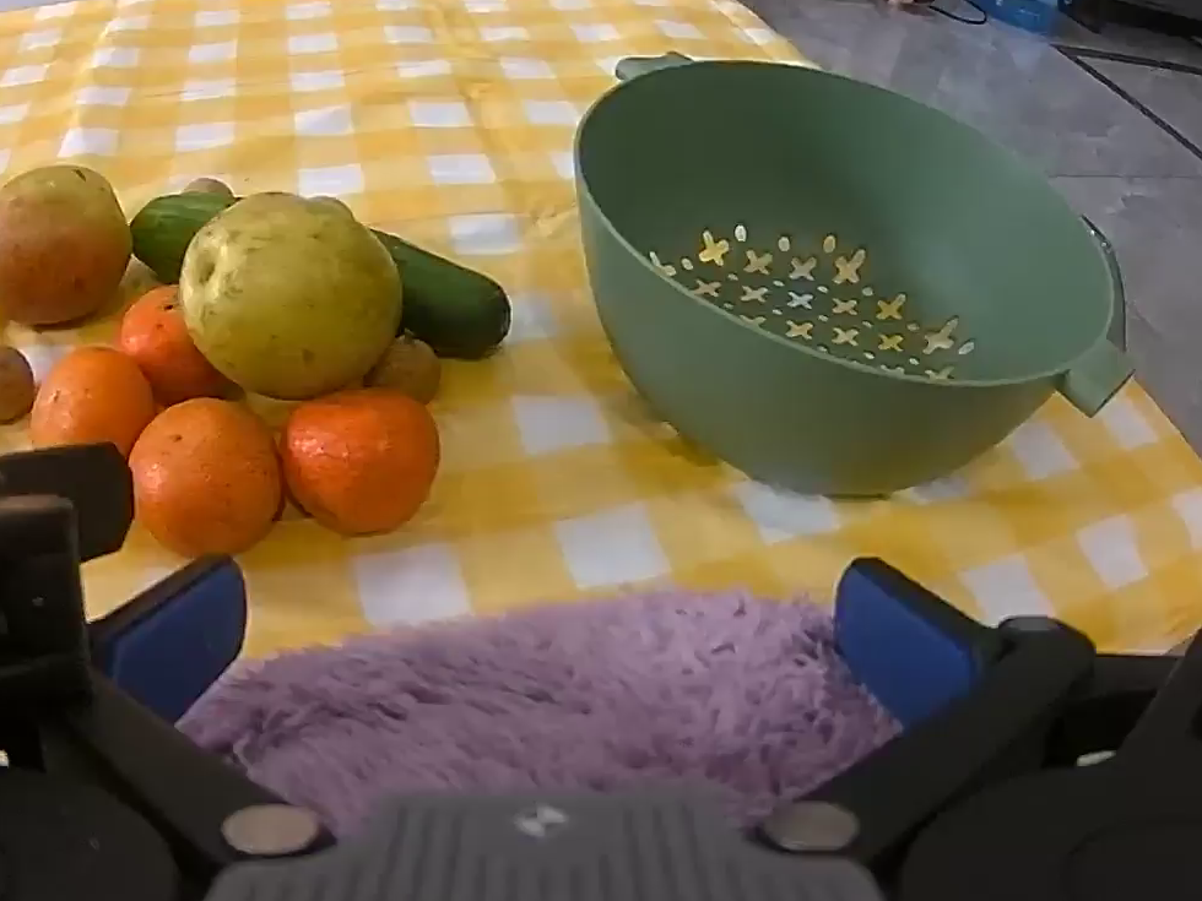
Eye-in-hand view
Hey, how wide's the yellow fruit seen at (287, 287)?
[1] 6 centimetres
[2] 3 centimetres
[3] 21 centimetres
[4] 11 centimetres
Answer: [1]
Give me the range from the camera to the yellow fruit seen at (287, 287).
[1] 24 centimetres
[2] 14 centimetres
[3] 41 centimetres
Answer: [1]
